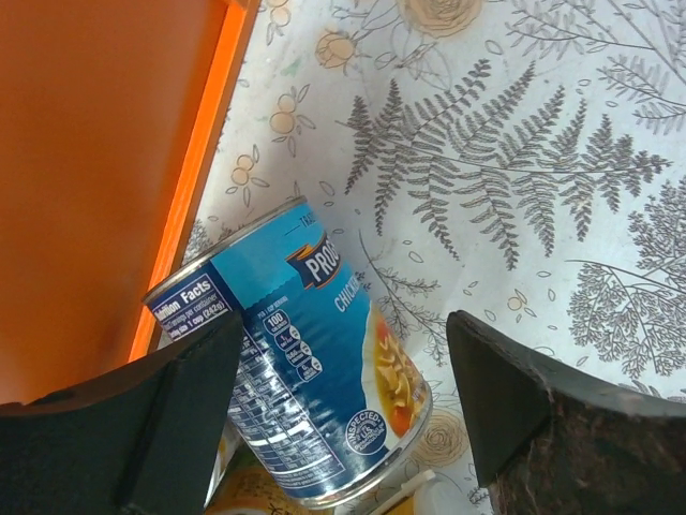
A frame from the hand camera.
Operator: Looking at this photo, what's the depth of the can @ <311, 376>?
a. 15.8 cm
b. 73.8 cm
c. 34.1 cm
d. 7.3 cm
Robot: a
Operator: Is it the case that pixel <204, 256> is closer to the camera than pixel <488, 474>?
a. Yes
b. No
Robot: b
Operator: Tell me how far it is between the can @ <311, 376> and pixel <488, 474>.
a. 3.9 cm
b. 7.3 cm
c. 2.0 cm
Robot: b
Operator: Which one's nearer, pixel <257, 340> or pixel <248, 52>?
a. pixel <248, 52>
b. pixel <257, 340>
Robot: b
